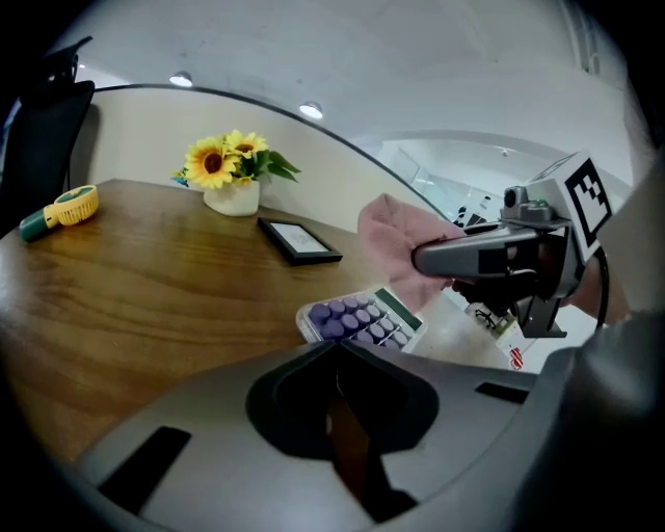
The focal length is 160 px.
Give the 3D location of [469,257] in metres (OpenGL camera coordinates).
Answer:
(0.104, 0.005, -0.100)

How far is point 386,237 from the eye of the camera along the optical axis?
0.437ft

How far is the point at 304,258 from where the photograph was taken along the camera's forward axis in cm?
24.3

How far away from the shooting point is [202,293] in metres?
0.12

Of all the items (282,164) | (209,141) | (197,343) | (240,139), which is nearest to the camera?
(197,343)

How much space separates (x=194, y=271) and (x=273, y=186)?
35.3 cm

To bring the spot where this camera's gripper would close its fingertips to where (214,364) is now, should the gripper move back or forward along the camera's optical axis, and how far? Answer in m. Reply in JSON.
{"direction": "back", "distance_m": 0.028}

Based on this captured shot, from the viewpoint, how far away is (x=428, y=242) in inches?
5.09

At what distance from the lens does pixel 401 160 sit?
9.785 feet

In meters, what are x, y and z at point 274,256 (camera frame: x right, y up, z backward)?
(-0.092, 0.012, -0.231)

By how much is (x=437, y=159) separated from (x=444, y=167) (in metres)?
0.24

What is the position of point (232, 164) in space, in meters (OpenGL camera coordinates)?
(-0.168, 0.162, -0.203)

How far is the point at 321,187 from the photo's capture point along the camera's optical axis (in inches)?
18.01

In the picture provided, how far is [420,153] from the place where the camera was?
9.136ft

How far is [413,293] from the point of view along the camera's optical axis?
0.14 metres

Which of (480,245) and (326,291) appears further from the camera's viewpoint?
(326,291)

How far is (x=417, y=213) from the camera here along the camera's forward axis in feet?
0.43

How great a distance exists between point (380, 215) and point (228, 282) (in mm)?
168

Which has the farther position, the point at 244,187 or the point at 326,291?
the point at 244,187

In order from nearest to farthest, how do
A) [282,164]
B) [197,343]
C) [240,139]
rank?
[197,343] → [240,139] → [282,164]

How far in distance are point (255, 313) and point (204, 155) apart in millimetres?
280

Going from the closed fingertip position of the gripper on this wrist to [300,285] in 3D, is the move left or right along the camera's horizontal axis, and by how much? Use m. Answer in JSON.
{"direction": "left", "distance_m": 0.053}

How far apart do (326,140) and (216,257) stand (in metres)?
0.43

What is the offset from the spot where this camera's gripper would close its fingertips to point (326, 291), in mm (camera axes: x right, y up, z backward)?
(-20, 16, -104)

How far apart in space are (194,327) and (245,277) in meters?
0.08

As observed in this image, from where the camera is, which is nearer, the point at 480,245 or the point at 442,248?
the point at 480,245

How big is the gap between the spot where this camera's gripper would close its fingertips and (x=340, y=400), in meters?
0.07
